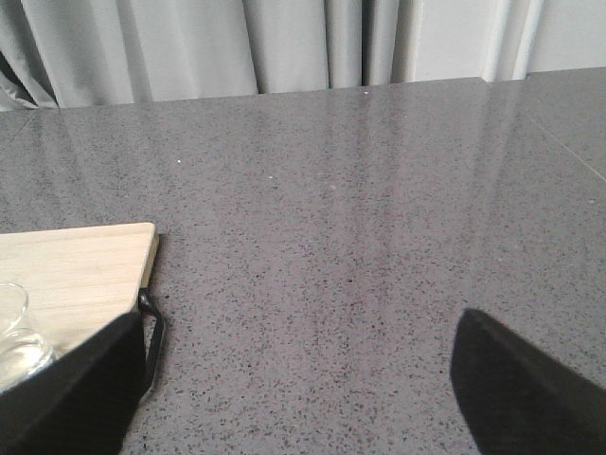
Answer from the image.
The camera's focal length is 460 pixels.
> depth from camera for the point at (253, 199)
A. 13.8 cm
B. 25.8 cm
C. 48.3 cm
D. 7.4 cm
C
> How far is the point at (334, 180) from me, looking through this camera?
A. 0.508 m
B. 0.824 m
A
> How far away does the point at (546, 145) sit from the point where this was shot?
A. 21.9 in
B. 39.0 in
A
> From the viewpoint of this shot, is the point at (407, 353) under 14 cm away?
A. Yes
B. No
B
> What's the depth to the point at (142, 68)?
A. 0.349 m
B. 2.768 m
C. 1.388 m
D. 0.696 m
D
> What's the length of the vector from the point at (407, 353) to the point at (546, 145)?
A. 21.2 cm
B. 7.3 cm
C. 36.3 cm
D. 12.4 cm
C
